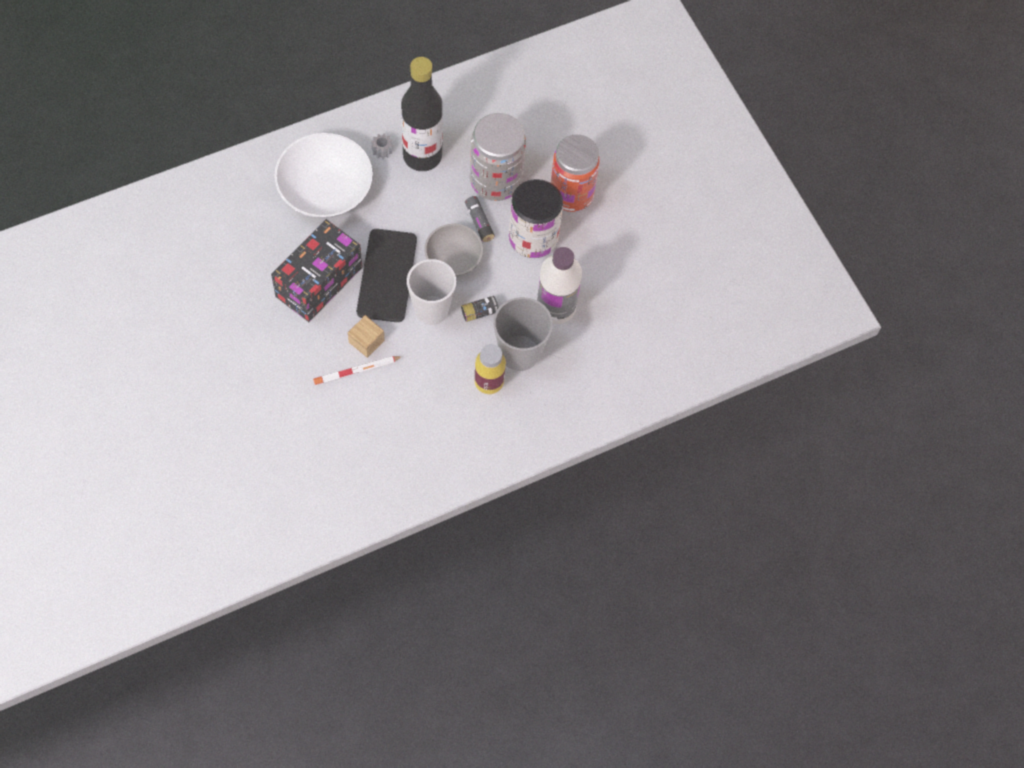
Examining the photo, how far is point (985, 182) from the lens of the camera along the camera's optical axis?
3418mm

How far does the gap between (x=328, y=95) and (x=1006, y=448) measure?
5.006 ft

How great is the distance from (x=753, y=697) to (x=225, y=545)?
112.5 centimetres

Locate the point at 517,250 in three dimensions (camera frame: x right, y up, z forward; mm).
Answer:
(8, 197, 2456)

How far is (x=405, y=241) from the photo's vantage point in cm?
245.7

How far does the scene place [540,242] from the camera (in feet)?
7.93

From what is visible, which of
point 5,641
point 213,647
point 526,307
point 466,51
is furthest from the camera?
point 466,51

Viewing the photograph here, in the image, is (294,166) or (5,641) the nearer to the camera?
(5,641)

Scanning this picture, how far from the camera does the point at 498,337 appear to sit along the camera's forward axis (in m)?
2.30

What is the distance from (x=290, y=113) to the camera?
3.42 metres

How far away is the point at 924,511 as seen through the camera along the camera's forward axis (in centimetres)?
311.7

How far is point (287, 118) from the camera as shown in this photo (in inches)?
134.26

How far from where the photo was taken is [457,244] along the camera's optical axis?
8.083ft

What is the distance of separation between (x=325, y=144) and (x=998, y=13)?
1.78 meters

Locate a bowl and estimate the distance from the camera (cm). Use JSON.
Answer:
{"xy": [455, 247], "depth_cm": 246.1}

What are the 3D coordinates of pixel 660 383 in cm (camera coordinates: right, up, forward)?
(21.3, 0.1, 239.0)

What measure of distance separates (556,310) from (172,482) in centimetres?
58.9

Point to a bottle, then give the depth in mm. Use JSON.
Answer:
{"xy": [490, 369], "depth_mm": 2306}

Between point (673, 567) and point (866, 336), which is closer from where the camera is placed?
point (866, 336)
